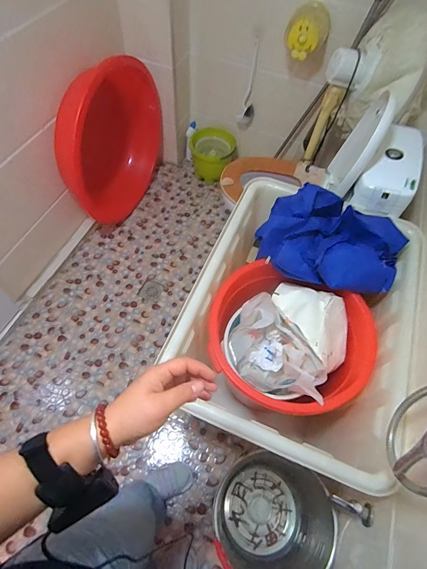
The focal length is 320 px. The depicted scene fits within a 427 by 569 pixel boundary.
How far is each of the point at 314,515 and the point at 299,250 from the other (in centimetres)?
84.5

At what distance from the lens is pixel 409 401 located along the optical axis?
0.615 metres

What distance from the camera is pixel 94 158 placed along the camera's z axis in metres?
1.683

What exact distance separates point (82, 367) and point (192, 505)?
0.709 m

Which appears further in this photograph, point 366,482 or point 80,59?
point 80,59

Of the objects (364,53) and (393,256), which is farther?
(364,53)

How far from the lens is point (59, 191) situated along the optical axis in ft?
4.921

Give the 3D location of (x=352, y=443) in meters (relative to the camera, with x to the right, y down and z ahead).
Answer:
(0.373, 0.427, 0.864)

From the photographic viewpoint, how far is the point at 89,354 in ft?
4.741

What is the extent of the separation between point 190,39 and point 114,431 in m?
1.842

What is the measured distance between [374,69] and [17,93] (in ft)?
4.242

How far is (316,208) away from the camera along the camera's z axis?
39.83 inches

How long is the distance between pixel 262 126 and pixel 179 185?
598 millimetres

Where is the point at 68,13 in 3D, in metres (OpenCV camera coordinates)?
(-0.572, -1.068, 1.265)

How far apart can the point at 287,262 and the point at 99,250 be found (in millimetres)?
1105

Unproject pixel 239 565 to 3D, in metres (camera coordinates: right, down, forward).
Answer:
(0.086, 0.918, 1.049)

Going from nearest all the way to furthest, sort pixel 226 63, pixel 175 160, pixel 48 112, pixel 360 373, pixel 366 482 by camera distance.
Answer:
1. pixel 366 482
2. pixel 360 373
3. pixel 48 112
4. pixel 226 63
5. pixel 175 160

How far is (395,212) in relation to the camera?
1.045 metres

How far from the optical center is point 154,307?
156.8 centimetres

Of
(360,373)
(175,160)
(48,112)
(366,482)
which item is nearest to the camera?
(366,482)

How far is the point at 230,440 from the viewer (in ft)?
4.188

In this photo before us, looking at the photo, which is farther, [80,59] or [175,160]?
[175,160]

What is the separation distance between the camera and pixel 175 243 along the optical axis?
1.784 meters
